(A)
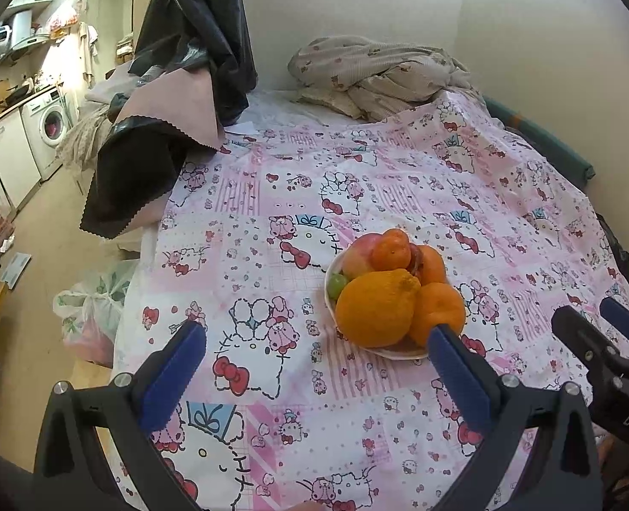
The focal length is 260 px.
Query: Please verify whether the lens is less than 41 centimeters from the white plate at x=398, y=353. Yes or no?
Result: Yes
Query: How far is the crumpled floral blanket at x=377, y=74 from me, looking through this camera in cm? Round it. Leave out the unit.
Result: 83
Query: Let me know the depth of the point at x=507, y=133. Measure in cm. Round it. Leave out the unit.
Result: 71
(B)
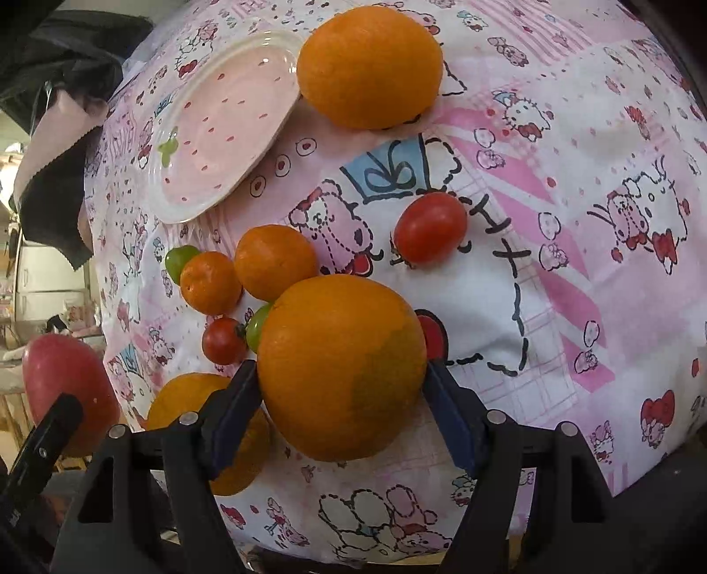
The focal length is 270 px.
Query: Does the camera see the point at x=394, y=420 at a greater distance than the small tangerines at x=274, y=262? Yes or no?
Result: No
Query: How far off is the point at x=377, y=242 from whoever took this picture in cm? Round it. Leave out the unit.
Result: 14
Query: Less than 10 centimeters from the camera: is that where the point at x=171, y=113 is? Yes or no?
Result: No
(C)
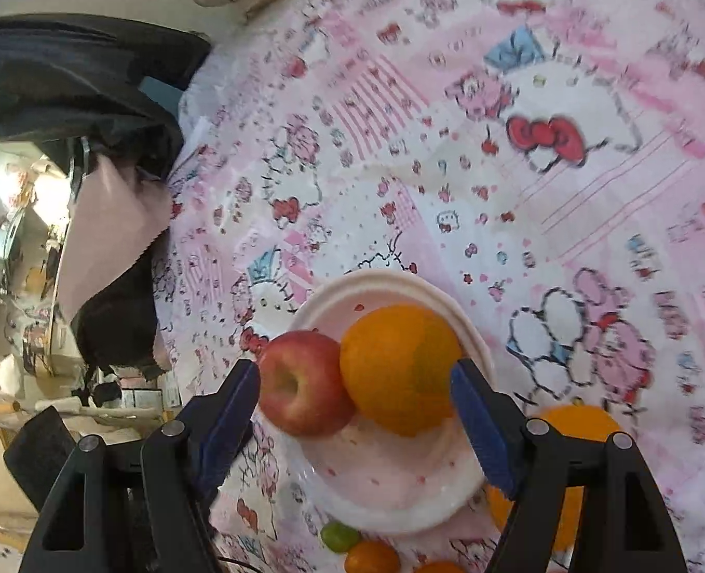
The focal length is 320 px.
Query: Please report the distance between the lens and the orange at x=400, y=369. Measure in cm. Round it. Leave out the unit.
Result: 16
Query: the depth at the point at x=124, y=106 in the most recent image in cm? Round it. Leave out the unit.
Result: 47
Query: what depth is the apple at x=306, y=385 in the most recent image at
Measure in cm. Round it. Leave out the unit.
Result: 20
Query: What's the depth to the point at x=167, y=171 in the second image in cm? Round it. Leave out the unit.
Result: 22
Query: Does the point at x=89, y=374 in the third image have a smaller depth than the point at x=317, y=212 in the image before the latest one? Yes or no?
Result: No
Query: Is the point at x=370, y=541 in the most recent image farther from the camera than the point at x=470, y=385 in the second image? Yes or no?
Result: Yes
